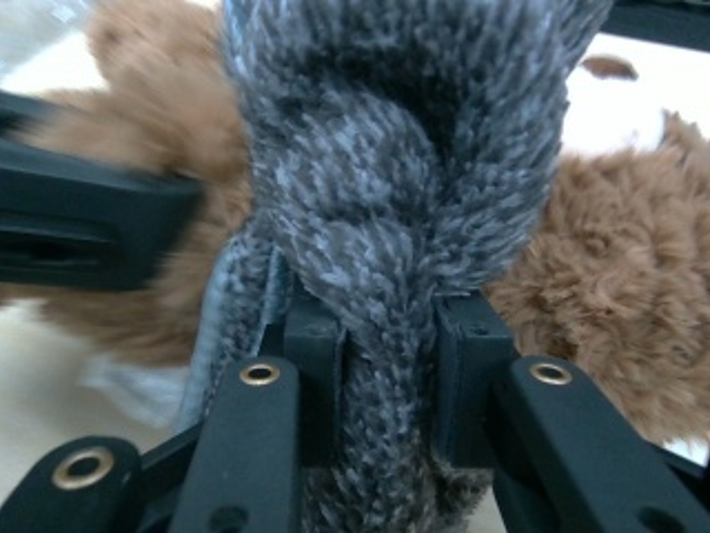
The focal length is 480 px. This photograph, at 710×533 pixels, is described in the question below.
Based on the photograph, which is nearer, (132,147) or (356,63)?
(356,63)

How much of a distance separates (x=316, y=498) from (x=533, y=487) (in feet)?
0.131

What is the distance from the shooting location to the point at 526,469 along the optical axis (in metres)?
0.069

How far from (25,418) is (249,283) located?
16.0cm

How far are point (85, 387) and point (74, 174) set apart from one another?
0.476ft

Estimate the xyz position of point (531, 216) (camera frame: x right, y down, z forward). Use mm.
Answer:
(31, -9, 87)

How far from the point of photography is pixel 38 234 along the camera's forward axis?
0.096 metres

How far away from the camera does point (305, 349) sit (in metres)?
0.079

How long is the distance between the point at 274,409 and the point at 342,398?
2.3cm

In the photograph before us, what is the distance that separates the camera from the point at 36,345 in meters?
0.211

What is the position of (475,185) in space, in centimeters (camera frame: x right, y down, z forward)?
(2.1, -1.4, 8.3)

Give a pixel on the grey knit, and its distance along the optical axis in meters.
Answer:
(387,323), 0.084 meters

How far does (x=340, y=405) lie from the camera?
0.085 metres

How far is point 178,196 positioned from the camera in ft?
0.347

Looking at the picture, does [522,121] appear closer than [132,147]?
Yes

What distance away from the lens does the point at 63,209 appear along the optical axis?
0.294 ft

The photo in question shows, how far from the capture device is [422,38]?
72mm
